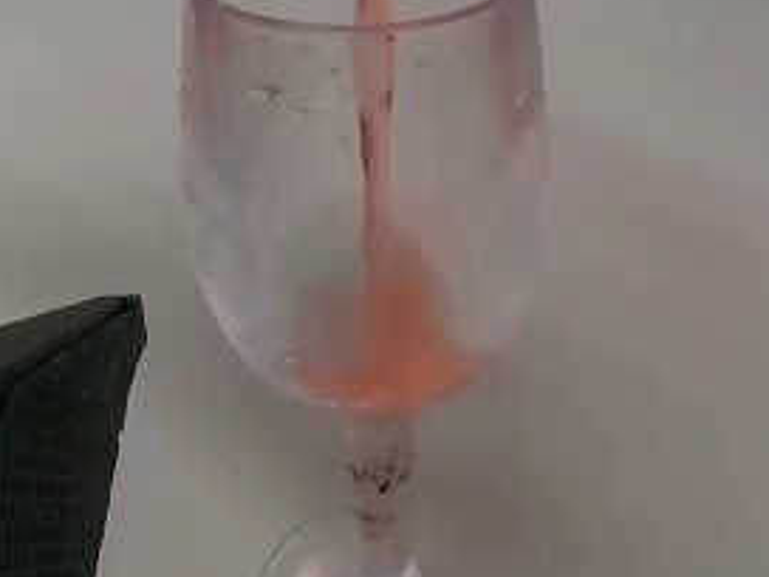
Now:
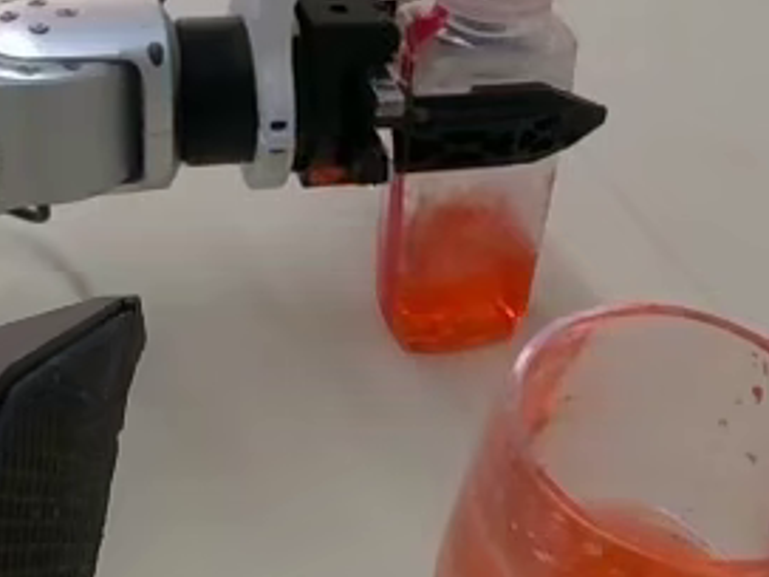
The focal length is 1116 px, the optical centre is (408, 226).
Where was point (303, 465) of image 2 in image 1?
hidden
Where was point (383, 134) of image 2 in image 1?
moved
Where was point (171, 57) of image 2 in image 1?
moved
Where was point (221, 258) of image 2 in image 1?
out of view
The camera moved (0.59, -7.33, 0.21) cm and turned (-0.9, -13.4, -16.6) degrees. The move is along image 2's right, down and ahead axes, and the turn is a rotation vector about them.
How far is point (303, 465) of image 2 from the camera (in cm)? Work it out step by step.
Same point in image 1: hidden, so can't triangulate
Estimated depth ≈ 38.2 cm
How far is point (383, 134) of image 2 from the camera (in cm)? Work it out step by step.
Same point in image 1: it moved, so can't triangulate
Estimated depth ≈ 35.8 cm
